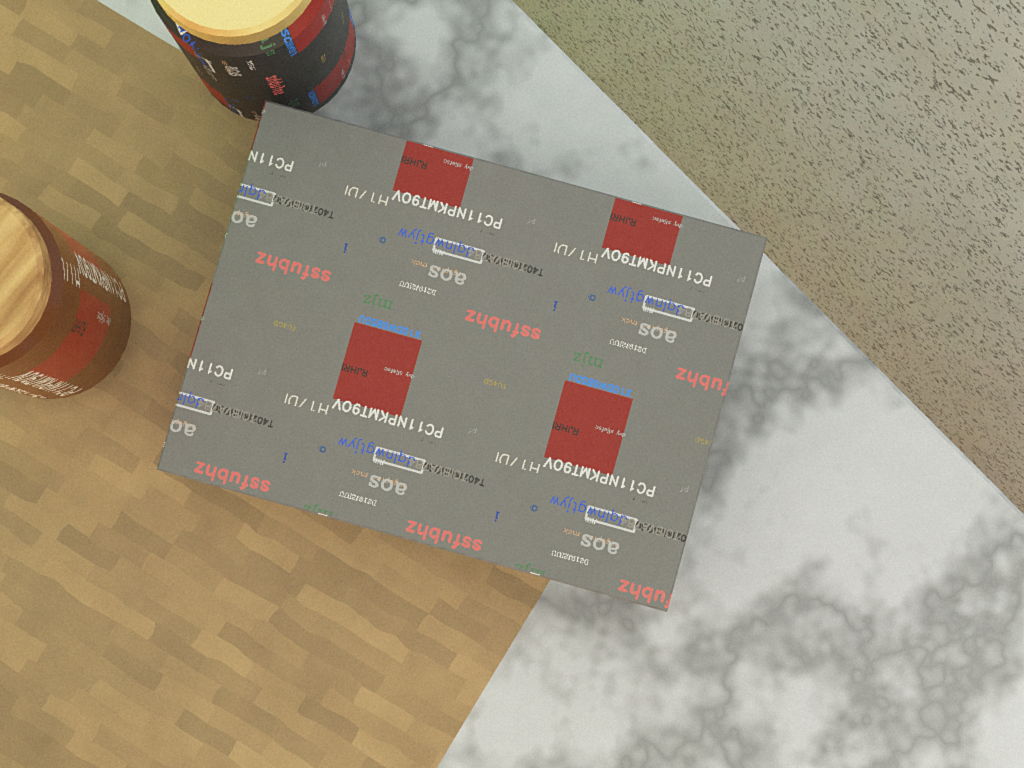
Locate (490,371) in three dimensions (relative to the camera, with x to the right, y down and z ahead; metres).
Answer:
(-0.009, -0.005, 0.741)

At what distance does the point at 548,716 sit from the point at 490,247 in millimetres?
205

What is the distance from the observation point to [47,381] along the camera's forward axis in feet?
2.417

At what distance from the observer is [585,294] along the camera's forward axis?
74.3 cm

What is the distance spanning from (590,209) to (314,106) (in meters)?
0.138

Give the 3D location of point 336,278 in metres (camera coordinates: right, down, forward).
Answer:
(-0.071, -0.043, 0.744)

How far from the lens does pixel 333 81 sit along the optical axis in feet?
2.579

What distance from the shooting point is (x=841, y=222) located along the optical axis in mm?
1160

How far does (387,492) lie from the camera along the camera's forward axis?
736 millimetres

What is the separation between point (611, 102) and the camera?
0.813 m

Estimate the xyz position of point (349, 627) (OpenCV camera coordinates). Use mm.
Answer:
(-70, 105, 791)

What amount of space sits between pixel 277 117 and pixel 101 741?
0.278 meters

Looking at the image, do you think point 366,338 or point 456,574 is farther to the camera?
point 456,574

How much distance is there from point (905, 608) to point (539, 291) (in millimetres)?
215

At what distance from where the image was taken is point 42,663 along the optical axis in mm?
790

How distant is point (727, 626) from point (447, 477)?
0.148m

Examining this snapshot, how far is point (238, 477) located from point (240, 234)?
9.9cm

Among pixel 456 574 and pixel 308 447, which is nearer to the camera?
pixel 308 447

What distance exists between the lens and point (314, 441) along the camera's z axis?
29.06 inches

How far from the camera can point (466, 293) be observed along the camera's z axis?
0.743 metres

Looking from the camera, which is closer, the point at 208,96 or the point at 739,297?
the point at 739,297
